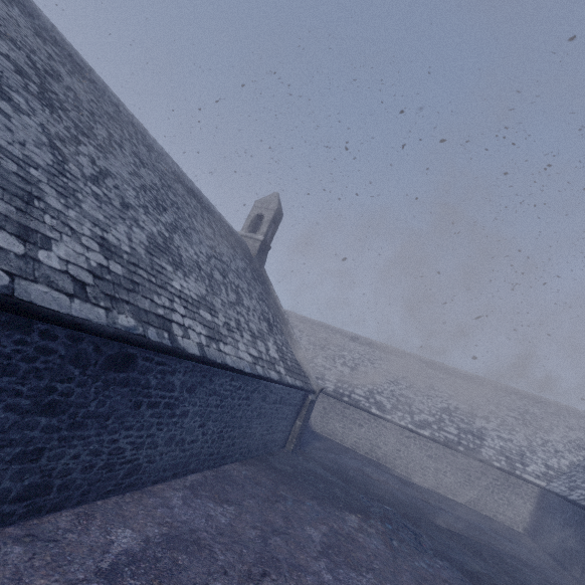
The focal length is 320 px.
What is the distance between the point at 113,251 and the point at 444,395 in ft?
86.6

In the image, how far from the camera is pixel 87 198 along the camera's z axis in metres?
5.83

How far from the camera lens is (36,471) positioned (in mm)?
4520

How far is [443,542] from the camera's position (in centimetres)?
1132

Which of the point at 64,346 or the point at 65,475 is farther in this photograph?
the point at 65,475

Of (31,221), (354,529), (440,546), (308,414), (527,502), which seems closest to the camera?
(31,221)

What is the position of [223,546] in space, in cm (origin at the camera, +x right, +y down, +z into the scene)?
(-126, 463, 591)

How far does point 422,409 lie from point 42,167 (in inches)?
1003

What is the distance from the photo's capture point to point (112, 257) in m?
5.64

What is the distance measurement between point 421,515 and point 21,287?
16.1 m

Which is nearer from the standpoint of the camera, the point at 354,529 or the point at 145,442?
the point at 145,442

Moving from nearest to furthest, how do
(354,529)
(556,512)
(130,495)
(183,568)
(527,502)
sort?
(183,568) → (130,495) → (354,529) → (556,512) → (527,502)

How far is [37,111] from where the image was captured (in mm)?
5772

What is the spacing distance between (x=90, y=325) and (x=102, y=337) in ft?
1.02

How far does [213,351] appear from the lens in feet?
24.9

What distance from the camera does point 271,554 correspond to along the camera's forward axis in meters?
6.30

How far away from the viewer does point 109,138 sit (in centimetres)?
821

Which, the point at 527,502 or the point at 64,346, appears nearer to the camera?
the point at 64,346

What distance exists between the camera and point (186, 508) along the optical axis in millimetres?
6635

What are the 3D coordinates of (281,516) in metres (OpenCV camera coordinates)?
(-0.26, 5.59, 8.08)

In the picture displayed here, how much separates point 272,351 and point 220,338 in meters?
4.48

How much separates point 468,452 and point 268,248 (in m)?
18.2

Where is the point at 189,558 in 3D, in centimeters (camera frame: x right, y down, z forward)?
(-166, 430, 523)
